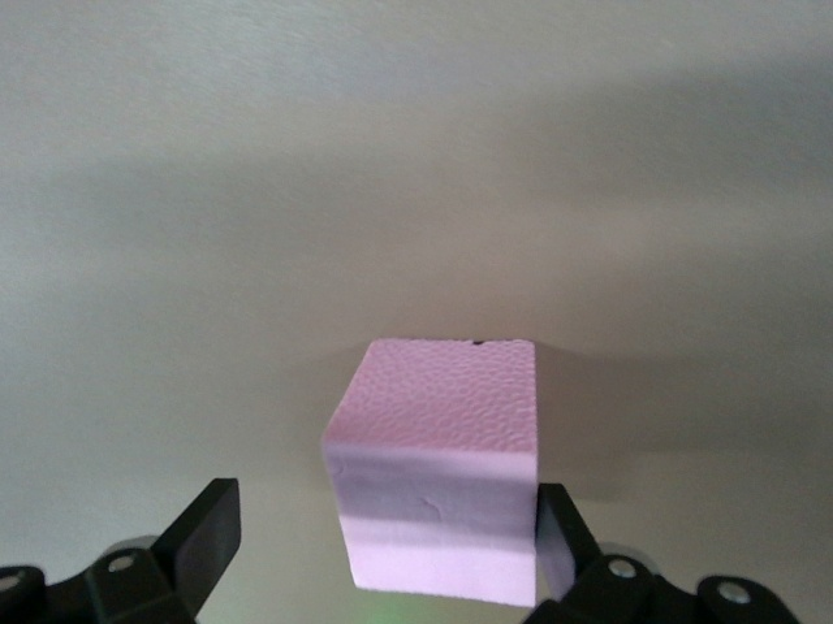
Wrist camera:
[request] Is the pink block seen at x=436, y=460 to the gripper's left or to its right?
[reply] Right
